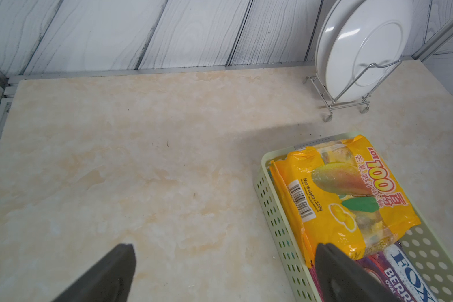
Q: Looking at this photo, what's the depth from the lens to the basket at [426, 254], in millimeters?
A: About 272 mm from the camera.
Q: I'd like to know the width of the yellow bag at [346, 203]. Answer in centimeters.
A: Probably around 15.8 cm.
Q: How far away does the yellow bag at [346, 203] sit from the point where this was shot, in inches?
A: 9.6 in or so.
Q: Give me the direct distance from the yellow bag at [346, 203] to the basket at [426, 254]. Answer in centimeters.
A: Best guess: 15.6 cm.
